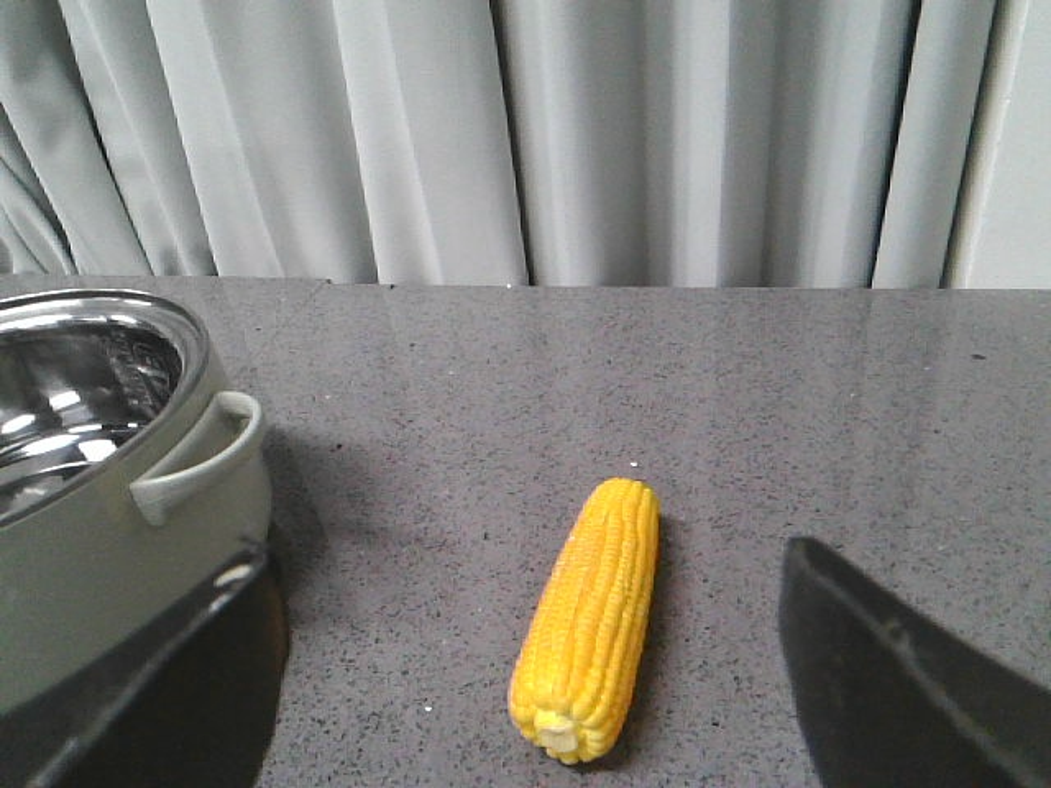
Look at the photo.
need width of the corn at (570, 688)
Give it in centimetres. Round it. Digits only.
5

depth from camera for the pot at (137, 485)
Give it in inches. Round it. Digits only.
14

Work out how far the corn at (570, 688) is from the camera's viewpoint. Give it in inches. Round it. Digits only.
13

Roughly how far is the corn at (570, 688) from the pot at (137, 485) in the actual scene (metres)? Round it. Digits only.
0.20

